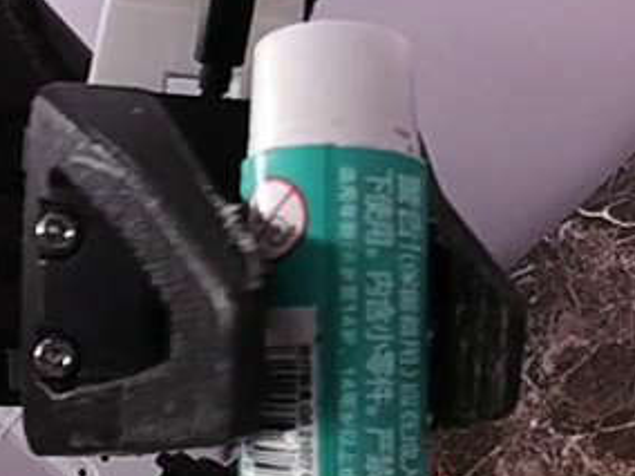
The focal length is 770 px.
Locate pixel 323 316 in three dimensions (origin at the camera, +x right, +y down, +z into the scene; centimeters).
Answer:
(0.1, 0.8, 8.3)

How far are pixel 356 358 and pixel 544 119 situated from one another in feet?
2.15

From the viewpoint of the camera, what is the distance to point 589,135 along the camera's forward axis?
70.3 centimetres

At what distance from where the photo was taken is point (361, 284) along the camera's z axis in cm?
8.4

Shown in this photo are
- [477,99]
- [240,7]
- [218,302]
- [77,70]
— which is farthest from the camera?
[477,99]

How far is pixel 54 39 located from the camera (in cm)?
21.0

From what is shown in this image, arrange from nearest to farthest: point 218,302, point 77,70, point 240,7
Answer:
1. point 218,302
2. point 240,7
3. point 77,70

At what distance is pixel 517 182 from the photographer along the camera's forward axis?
705mm

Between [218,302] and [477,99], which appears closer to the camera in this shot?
[218,302]

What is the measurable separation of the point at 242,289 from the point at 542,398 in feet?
1.60

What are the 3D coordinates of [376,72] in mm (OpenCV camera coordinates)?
(7, -20, 90)

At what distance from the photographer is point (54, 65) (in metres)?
0.21

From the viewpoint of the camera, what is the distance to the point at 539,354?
56.5 centimetres

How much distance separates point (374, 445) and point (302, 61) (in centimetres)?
4.5

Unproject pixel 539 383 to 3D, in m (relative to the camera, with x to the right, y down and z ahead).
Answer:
(0.163, 0.107, 0.540)

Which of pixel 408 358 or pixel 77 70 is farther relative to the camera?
pixel 77 70

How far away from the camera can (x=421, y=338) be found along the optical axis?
0.286 ft

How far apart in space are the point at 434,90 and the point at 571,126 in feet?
0.47

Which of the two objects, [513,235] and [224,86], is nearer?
[224,86]

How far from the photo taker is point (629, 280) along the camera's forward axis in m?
0.55

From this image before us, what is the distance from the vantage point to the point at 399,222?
0.284 feet

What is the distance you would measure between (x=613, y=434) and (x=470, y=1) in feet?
1.30
